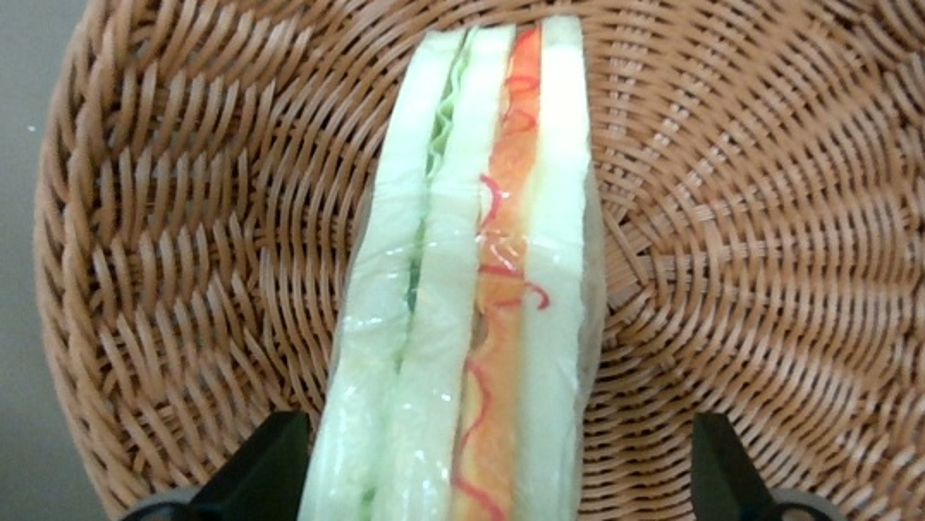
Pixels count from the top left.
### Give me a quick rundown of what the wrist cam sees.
A long wrapped sandwich with pale bread and green and orange-red fillings is lying on a round brown woven basket. Two dark gripper fingers poke in at the bottom edge, and a plain grey surface shows at the left.

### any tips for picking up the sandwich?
Grip gently, avoid squashing it.

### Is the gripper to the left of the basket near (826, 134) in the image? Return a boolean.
true

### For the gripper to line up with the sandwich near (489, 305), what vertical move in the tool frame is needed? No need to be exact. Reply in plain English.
0.04 metres up in the tool frame.

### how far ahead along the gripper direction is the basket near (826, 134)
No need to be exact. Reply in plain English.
Around 0.06 metres forward.

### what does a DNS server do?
Translates domain names into IP addresses.

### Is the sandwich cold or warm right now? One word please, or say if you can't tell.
Unknown

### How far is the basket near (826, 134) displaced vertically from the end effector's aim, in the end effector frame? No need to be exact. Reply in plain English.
You need 0.07 metres up.

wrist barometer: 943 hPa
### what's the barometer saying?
The wrist barometer reads 943 hPa.

